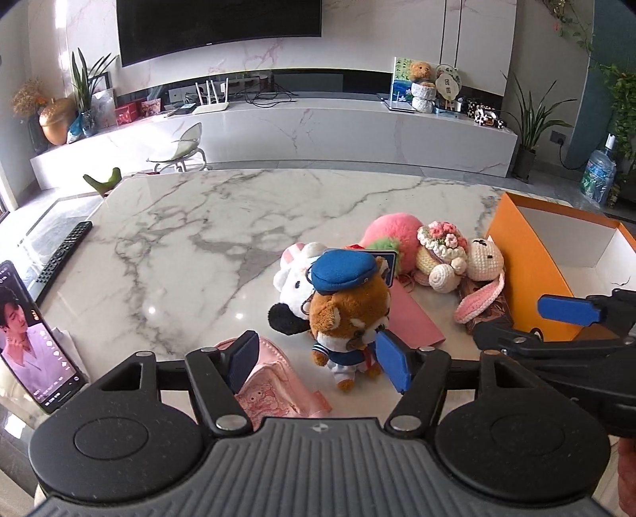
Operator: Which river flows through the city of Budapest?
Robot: The Danube flows through Budapest.
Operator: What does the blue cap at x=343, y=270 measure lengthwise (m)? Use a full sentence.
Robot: At full length, the blue cap at x=343, y=270 measures close to 0.048 m.
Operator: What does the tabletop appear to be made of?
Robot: It appears to be made of white marble with grey veins.
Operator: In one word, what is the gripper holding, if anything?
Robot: Nothing
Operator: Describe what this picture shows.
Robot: A black robot gripper with blue pads faces a group of plush and crocheted toys on a table in a living room, with a phone and an orange box nearby.
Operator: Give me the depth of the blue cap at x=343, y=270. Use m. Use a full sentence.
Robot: The distance between the lens and the blue cap at x=343, y=270 is 0.204 m.
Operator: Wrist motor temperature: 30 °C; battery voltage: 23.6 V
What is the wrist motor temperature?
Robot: 30 °C
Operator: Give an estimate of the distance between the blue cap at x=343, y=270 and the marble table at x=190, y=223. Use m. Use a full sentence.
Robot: The actual distance between the blue cap at x=343, y=270 and the marble table at x=190, y=223 is close to 0.350 m.
